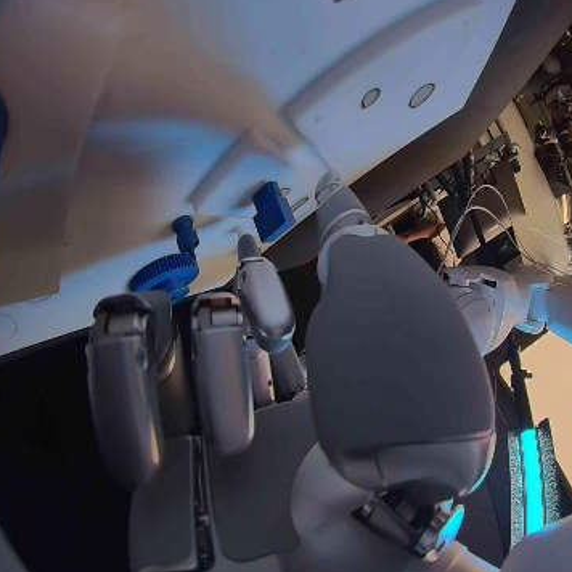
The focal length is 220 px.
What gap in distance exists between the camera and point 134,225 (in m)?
0.101

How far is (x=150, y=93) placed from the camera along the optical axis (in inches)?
2.01

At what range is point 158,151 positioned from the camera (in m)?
0.073

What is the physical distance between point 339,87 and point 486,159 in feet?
5.236

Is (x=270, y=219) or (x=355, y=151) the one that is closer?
(x=270, y=219)

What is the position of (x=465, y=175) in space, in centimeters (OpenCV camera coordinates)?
(58.9, -29.2, 51.9)

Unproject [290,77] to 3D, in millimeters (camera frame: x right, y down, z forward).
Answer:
(0, -69, 74)

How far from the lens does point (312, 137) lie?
10.6 cm

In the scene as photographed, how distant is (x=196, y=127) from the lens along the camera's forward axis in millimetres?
74

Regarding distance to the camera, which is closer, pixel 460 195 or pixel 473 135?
pixel 473 135

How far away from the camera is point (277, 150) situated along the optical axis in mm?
108

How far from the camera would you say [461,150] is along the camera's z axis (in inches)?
13.65

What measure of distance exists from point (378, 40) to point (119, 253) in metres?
0.164

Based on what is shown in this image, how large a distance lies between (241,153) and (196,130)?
0.083 ft

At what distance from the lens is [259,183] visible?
124mm

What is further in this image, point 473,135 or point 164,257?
point 473,135

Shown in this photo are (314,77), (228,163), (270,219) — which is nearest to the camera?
(314,77)

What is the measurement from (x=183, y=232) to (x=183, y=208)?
13mm

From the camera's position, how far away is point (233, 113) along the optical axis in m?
0.077

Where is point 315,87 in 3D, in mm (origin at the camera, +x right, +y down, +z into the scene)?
(12, -72, 81)

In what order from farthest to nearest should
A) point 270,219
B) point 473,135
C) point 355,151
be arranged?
point 473,135
point 355,151
point 270,219

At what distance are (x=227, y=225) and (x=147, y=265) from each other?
6.8 cm

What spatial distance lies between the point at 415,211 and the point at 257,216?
1655 millimetres
